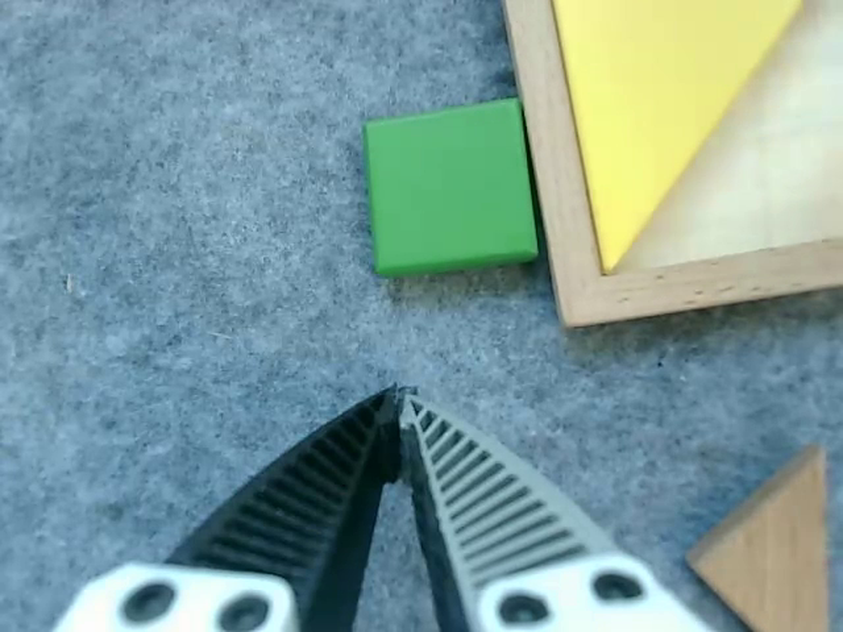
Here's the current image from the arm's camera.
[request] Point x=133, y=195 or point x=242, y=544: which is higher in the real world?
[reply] point x=242, y=544
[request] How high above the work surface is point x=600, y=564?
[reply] about 2.0 inches
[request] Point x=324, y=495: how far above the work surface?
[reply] about 1.4 inches
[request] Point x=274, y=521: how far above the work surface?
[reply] about 1.7 inches
